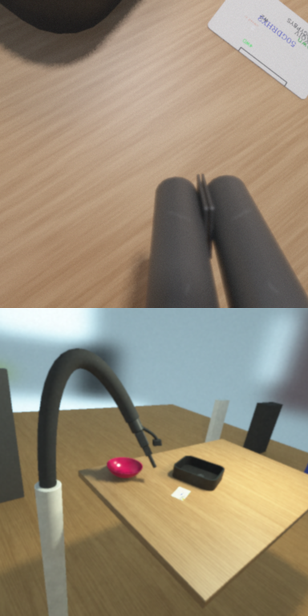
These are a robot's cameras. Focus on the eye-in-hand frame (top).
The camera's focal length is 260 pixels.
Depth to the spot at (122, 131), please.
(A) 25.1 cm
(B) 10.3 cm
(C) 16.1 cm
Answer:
(C)
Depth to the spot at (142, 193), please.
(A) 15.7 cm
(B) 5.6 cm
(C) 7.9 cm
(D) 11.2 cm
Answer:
(A)
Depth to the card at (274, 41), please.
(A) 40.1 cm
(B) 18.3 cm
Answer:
(B)
